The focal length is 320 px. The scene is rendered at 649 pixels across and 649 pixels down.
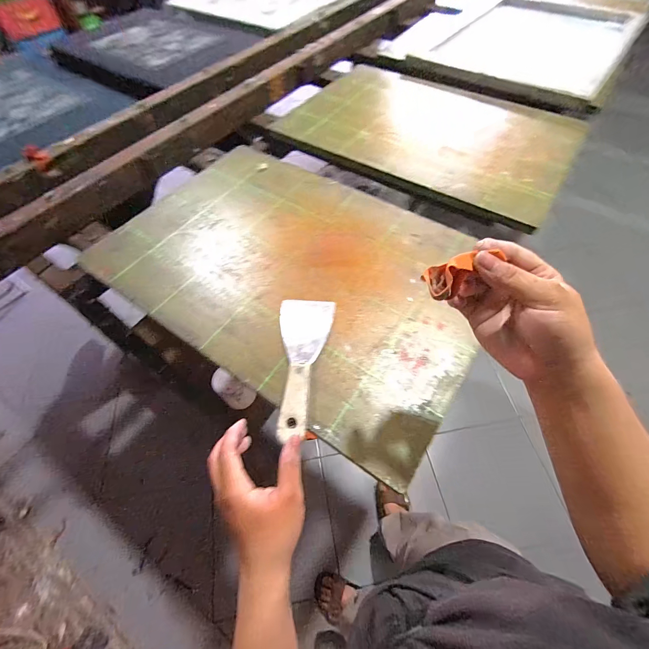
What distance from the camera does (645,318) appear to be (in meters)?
1.572

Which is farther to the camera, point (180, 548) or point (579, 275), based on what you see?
point (579, 275)

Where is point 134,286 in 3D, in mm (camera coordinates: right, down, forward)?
(-292, -58, 495)

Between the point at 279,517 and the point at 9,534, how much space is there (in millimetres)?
1368

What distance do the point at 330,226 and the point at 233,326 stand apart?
235mm

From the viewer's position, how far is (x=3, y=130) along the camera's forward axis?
747mm

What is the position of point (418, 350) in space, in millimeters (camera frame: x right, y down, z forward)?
(122, 34, 417)

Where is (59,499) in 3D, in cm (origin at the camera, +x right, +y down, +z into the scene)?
(-93.5, 61.7, 113.5)

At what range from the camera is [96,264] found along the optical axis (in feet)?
1.629

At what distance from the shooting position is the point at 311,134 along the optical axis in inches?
26.95

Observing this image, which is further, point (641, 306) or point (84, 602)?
point (641, 306)

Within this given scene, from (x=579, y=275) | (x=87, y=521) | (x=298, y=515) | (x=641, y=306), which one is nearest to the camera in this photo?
(x=298, y=515)

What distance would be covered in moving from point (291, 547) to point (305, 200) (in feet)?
1.679

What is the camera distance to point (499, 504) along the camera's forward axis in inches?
21.81

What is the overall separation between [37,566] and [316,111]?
5.007 feet

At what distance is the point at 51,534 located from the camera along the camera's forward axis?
1.062 metres

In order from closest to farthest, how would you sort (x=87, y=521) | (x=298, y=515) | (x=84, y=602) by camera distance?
(x=298, y=515), (x=84, y=602), (x=87, y=521)

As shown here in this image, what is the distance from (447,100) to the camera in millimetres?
761

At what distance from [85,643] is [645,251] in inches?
100.90

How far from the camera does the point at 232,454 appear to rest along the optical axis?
0.285 metres

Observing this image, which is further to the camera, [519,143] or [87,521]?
[87,521]

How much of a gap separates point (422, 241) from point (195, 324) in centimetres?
37.1

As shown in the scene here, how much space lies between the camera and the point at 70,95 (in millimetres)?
796
